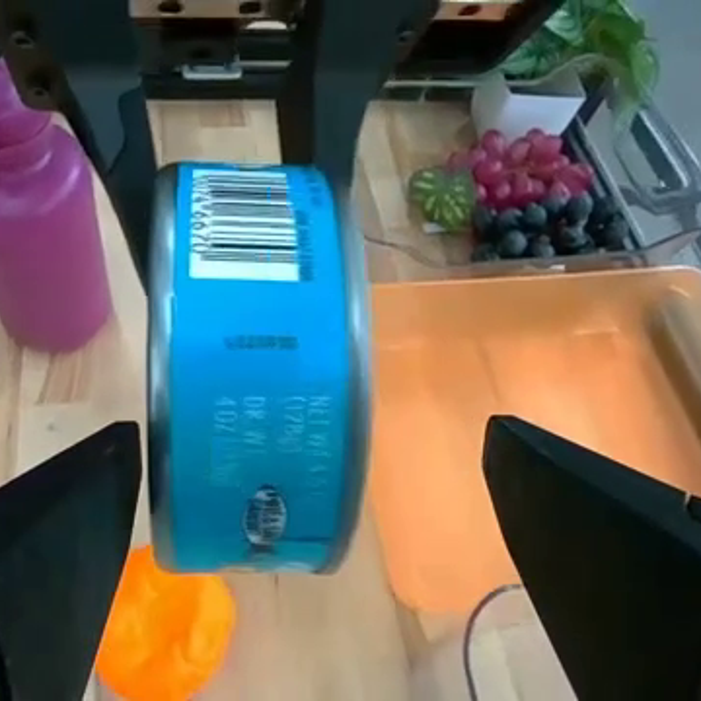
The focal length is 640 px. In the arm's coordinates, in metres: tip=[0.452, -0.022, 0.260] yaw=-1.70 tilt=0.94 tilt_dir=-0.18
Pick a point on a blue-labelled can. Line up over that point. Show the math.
Blue-labelled can: at (259, 312)
Going straight down, the gripper lands at: (326, 453)
Error right in the picture ≈ -0.014 m
Error up in the picture ≈ 0.011 m
Picture right, in the arm's axes = (cos(yaw), sin(yaw)) = (cos(-1.70), sin(-1.70)) = (-0.129, -0.992)
Picture up, in the arm's axes = (-sin(yaw), cos(yaw)) = (0.992, -0.129)
Move = error right × picture right + error up × picture up = -0.014 × (-0.129, -0.992) + 0.011 × (0.992, -0.129) = (0.013, 0.012) m
Goal = tip + move = (0.452, -0.022) + (0.013, 0.012) = (0.465, -0.010) m
Distance to move = √(0.013² + 0.012²) = 0.018 m
Already lined up (within 0.02 m)? 0.018 < 0.02, so yes
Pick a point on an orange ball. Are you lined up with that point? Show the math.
Orange ball: at (174, 610)
Going straight down, the gripper lands at: (326, 453)
Error right in the picture ≈ -0.040 m
Error up in the picture ≈ 0.012 m (as if seen from straight overhead; perspective puts the point's pixel below the landing spot)
Picture right, in the arm's axes = (cos(yaw), sin(yaw)) = (cos(-1.70), sin(-1.70)) = (-0.129, -0.992)
Picture up, in the arm's axes = (-sin(yaw), cos(yaw)) = (0.992, -0.129)
Move = error right × picture right + error up × picture up = -0.040 × (-0.129, -0.992) + 0.012 × (0.992, -0.129) = (0.017, 0.038) m
Goal = tip + move = (0.452, -0.022) + (0.017, 0.038) = (0.469, 0.016) m
Distance to move = √(0.017² + 0.038²) = 0.042 m
Lined up (within 0.02 m)? 0.042 ≥ 0.02, so no
